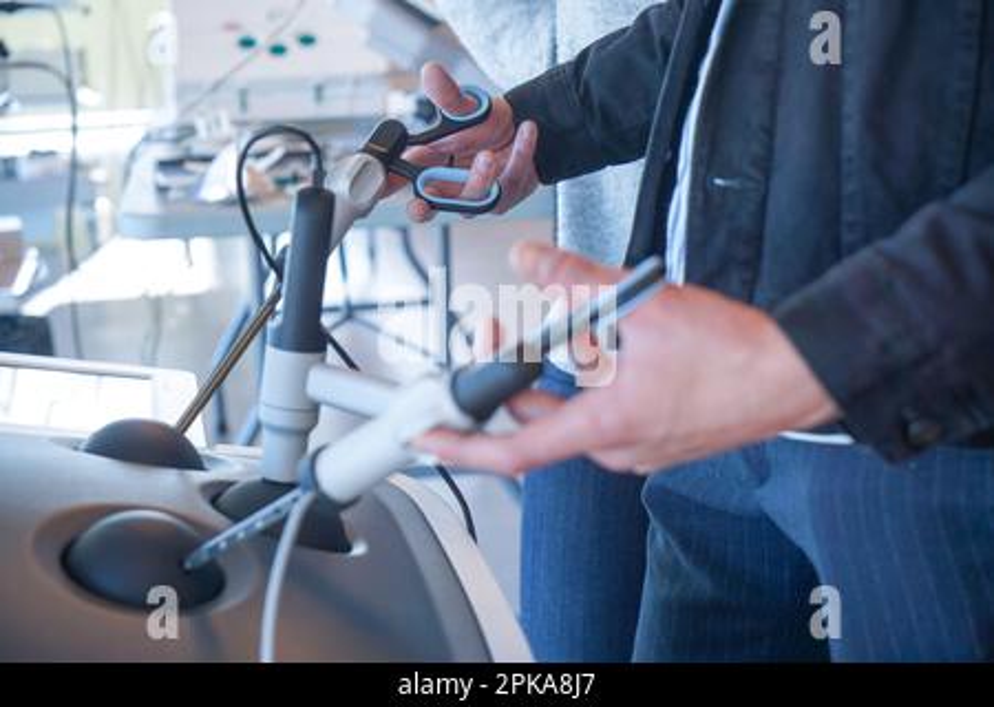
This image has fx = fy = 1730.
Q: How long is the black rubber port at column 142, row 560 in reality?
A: A ruler laid along the black rubber port at column 142, row 560 would read about 75mm.
